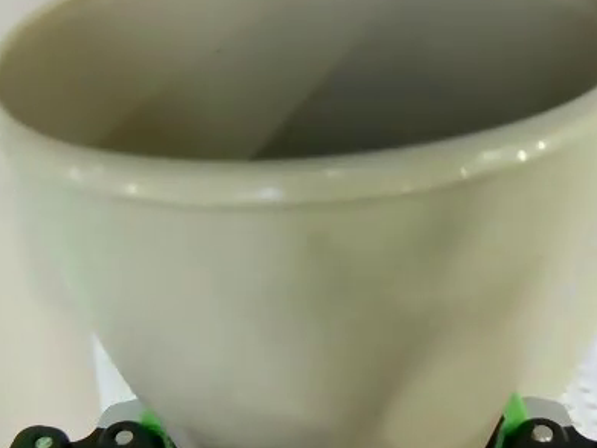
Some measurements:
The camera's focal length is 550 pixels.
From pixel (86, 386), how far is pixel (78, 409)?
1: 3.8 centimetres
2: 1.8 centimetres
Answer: 2: 1.8 centimetres
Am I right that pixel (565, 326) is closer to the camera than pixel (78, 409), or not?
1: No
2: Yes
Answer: 2: Yes
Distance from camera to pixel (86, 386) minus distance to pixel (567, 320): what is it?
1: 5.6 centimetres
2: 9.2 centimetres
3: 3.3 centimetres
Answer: 1: 5.6 centimetres
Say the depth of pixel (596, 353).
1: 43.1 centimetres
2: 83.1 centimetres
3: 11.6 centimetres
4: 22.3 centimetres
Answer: 4: 22.3 centimetres
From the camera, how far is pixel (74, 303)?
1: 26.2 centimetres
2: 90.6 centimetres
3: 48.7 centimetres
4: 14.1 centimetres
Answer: 1: 26.2 centimetres
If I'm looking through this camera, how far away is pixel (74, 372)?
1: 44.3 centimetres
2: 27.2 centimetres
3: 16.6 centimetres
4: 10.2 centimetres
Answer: 2: 27.2 centimetres
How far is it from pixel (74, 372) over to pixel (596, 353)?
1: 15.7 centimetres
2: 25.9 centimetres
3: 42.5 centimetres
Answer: 2: 25.9 centimetres
